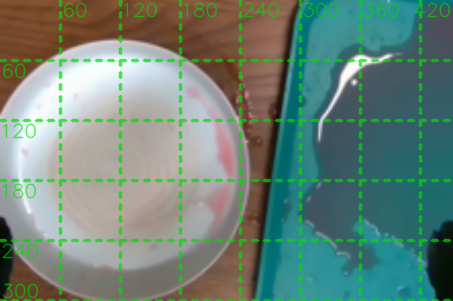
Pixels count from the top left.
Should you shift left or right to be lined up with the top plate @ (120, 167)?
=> left
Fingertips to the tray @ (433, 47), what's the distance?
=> 28.9 centimetres
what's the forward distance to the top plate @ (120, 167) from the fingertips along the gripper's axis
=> 19.4 centimetres
